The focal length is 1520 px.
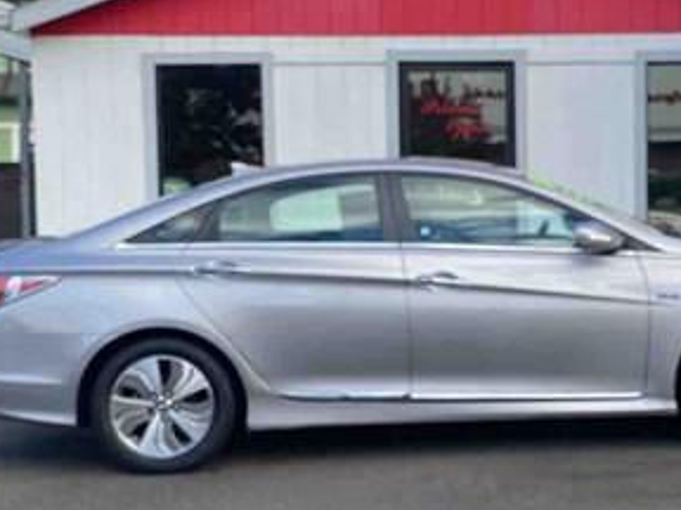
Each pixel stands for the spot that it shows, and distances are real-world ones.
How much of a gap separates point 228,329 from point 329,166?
0.97 meters

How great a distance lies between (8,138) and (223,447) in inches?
1260

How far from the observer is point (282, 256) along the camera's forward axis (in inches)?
287

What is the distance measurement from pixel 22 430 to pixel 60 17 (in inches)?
160

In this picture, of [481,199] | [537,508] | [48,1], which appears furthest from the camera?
[48,1]

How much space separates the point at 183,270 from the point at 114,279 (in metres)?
0.31

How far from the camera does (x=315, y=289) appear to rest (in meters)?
7.21

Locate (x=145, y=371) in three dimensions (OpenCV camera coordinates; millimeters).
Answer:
(-892, 544, 7261)

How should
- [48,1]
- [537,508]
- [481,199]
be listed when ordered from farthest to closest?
[48,1]
[481,199]
[537,508]

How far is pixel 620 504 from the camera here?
6.19 metres

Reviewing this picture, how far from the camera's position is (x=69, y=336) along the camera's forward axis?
7266 mm

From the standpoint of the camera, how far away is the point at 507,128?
11.6 meters

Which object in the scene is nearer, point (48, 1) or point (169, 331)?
point (169, 331)

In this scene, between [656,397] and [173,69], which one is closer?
[656,397]

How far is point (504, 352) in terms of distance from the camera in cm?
712

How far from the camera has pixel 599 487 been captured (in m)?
6.51

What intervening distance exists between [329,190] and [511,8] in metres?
4.53

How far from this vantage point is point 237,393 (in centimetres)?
730

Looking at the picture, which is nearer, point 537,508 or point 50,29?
point 537,508

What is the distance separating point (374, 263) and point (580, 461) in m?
1.35

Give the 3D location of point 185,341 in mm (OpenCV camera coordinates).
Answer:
(-711, 403, 7265)

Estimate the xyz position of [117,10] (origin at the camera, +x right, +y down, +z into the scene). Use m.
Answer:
(-1.65, -1.83, 11.75)

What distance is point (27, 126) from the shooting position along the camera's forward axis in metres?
13.9
